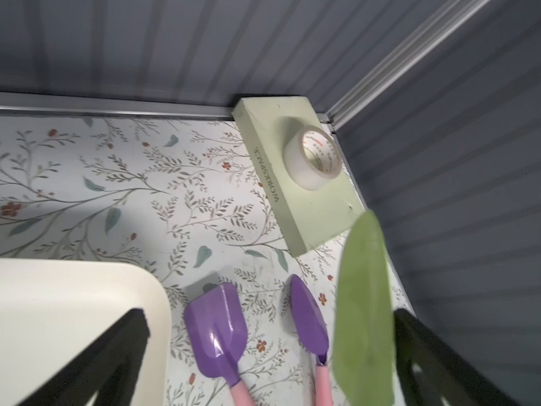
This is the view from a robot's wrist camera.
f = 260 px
In the pointing direction, the distance still to close between the jaws and the purple shovel blade @ 214,316 is 140mm.
The TCP must translate sideways to align with the purple shovel blade @ 214,316, by 61mm to the left.
